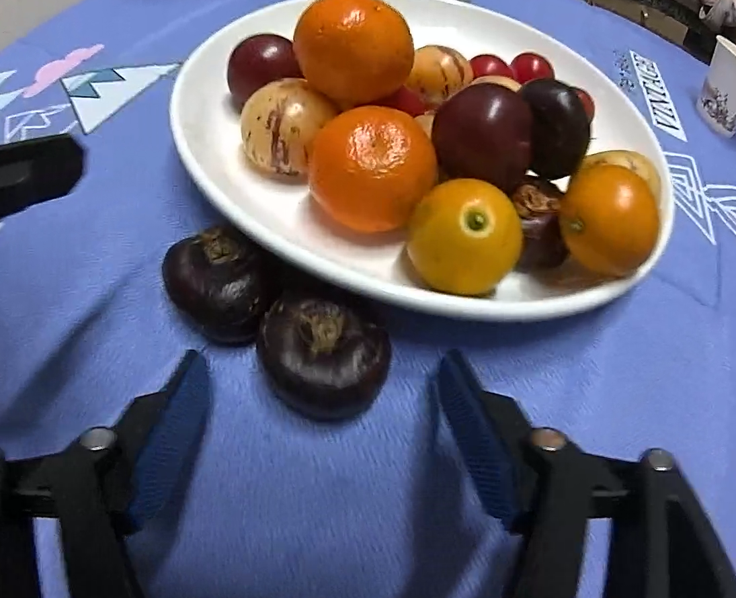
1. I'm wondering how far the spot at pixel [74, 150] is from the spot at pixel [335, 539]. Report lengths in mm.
135 millimetres
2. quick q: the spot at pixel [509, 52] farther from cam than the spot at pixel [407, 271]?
yes
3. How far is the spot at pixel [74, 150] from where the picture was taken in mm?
86 millimetres
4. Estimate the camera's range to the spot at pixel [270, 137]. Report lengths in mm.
144 millimetres
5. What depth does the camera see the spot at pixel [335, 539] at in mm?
109 millimetres
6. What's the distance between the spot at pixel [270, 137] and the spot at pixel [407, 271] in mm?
72 millimetres
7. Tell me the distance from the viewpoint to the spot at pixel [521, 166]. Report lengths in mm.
132 millimetres
